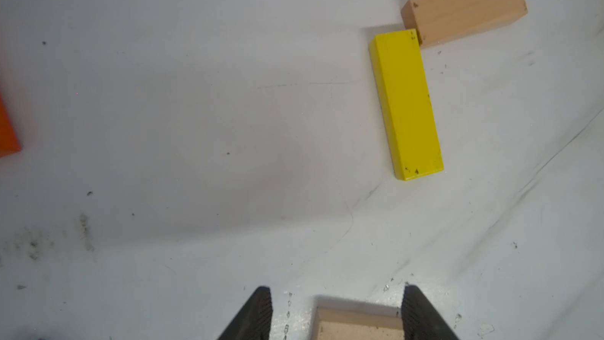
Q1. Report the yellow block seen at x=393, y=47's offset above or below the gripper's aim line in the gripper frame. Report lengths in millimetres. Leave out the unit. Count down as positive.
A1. -73

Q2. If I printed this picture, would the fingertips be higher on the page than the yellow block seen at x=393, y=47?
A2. no

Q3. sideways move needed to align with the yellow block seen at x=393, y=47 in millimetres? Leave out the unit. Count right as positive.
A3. +35

